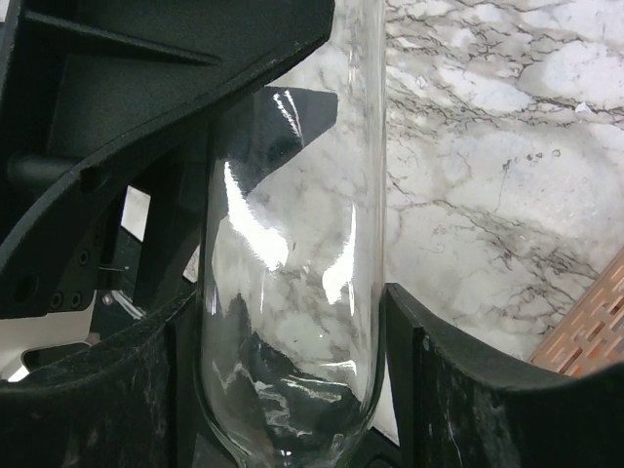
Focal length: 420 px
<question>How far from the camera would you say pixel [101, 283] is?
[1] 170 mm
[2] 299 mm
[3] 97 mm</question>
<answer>1</answer>
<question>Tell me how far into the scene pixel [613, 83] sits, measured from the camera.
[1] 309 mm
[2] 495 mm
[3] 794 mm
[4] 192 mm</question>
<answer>1</answer>
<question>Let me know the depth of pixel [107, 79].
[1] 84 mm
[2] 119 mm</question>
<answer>2</answer>
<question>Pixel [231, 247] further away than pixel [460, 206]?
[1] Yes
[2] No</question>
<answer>2</answer>
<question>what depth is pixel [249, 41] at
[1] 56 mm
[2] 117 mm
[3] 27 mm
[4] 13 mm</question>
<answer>2</answer>
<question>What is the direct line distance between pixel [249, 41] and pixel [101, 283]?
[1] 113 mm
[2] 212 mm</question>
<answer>1</answer>
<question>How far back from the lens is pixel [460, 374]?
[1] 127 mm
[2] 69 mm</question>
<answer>2</answer>
